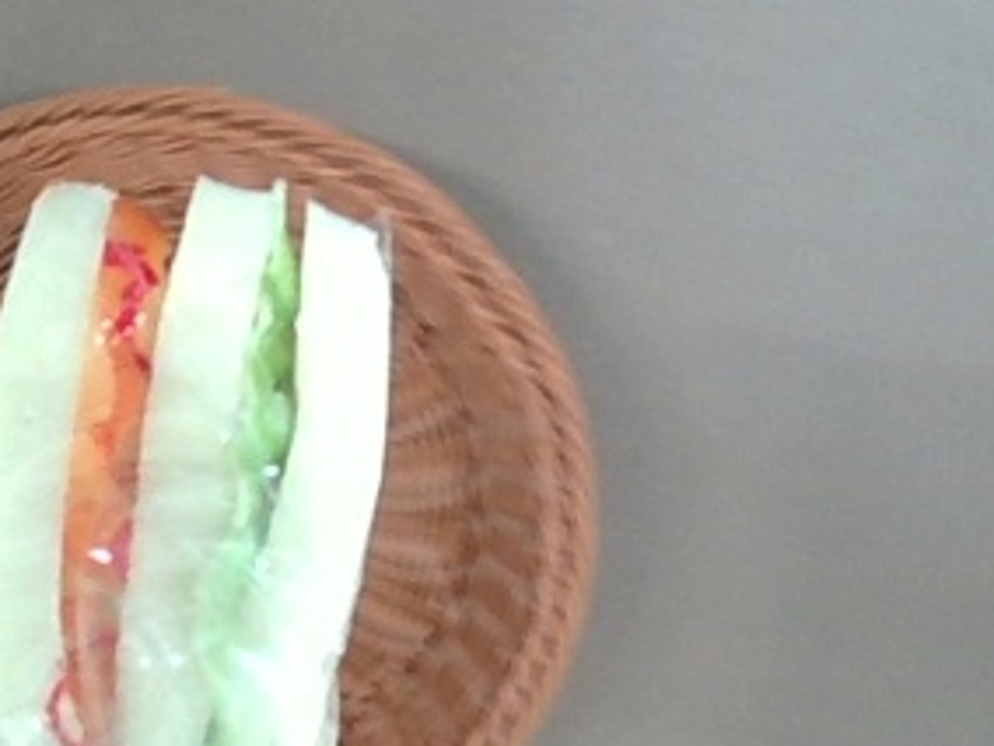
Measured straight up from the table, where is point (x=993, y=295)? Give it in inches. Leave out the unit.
0.0
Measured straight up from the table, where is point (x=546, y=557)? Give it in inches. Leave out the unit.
2.1
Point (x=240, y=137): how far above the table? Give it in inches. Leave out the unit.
2.1
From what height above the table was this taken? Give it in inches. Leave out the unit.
19.0
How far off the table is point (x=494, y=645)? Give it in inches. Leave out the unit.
1.6
